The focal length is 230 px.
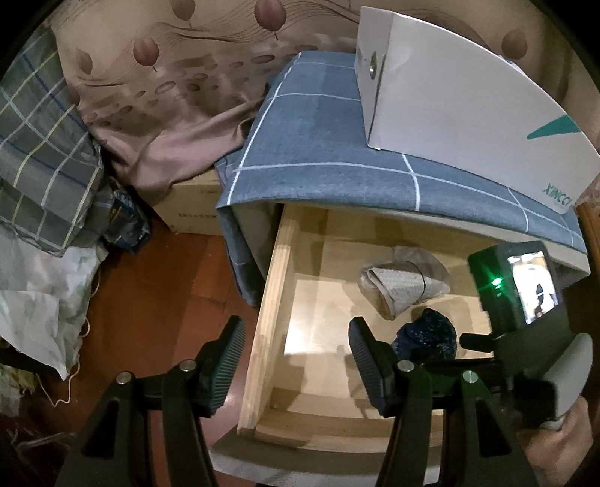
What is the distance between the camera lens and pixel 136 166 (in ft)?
1.559

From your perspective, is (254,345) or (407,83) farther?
(254,345)

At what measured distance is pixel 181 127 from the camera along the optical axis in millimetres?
467

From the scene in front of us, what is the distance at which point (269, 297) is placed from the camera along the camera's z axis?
18.6cm

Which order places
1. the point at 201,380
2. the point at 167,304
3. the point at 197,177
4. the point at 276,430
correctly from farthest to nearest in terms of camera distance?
the point at 167,304 → the point at 197,177 → the point at 276,430 → the point at 201,380

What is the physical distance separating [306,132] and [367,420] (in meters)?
0.290

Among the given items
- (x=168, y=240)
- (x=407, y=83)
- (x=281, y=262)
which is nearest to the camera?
(x=407, y=83)

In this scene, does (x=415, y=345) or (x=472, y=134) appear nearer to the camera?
(x=472, y=134)

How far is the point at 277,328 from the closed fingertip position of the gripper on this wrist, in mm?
70

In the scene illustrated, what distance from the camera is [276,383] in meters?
0.219

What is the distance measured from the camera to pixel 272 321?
0.592 ft

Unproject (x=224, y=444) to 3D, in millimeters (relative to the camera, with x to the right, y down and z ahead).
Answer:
(-50, 129, 114)

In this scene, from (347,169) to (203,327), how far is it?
0.555 m

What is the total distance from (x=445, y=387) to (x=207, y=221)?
63.2 centimetres

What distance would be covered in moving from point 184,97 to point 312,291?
0.519 metres

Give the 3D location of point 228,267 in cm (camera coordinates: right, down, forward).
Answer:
(-19.0, 2.7, 62.8)

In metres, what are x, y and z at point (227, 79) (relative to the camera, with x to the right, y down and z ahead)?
(-0.146, -0.375, 0.359)

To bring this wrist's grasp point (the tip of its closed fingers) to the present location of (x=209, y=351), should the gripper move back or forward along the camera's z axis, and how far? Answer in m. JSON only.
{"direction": "back", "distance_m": 0.046}

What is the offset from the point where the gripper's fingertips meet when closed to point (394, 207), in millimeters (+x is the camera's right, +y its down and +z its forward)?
(64, -68, 9)

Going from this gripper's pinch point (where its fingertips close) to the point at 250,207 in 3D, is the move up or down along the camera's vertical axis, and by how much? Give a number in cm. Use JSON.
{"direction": "up", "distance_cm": 7.5}

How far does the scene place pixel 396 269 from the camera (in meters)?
0.222

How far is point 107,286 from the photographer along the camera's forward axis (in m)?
0.612

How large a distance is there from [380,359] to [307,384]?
0.171m

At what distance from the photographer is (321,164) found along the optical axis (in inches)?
5.97

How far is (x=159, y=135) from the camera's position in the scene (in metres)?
0.477

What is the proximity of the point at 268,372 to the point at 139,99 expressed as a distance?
615 millimetres
